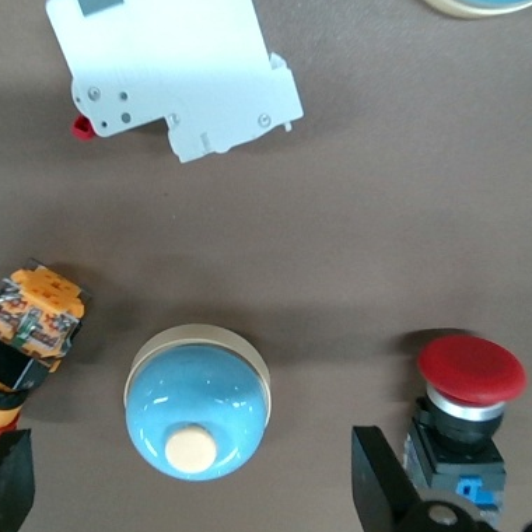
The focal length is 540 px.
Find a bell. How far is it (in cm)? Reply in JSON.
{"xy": [196, 403], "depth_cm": 20.7}
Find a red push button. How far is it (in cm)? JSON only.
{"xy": [462, 412], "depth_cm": 20.2}
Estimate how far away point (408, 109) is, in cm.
20.4
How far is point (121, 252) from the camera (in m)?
0.225
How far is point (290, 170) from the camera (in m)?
0.212
